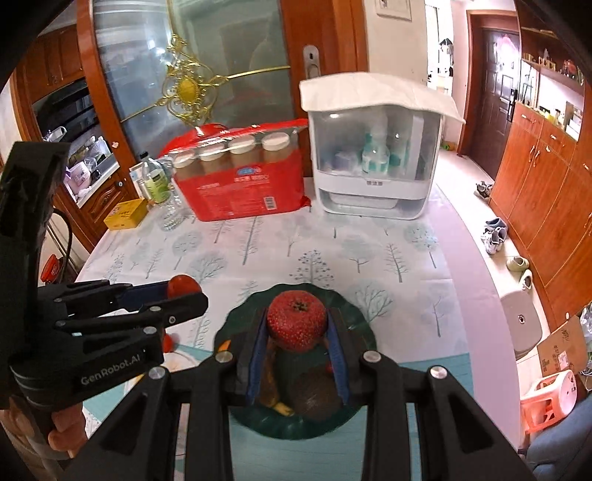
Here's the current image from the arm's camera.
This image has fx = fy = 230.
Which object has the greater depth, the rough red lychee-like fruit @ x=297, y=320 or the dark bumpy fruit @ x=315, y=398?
dark bumpy fruit

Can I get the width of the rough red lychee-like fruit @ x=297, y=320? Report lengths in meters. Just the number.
0.030

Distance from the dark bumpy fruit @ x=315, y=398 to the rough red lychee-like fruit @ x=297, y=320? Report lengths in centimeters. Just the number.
18.2

